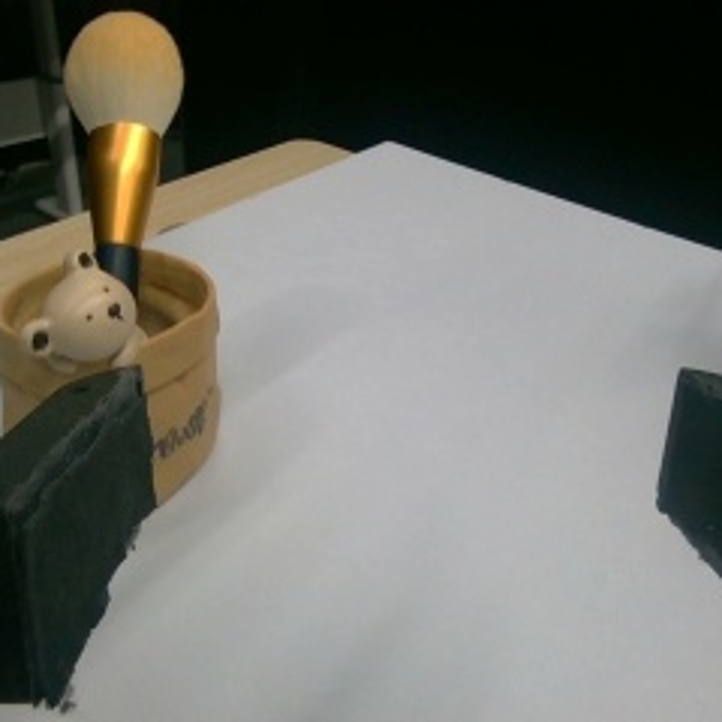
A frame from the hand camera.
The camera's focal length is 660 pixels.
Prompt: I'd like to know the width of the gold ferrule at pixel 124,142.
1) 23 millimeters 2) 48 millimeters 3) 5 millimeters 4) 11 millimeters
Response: 1

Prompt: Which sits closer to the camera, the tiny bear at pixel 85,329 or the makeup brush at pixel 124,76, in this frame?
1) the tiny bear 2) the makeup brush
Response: 1

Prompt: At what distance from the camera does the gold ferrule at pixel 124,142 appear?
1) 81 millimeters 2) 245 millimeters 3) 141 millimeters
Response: 2

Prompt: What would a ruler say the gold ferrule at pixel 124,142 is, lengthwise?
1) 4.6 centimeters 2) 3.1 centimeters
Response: 1

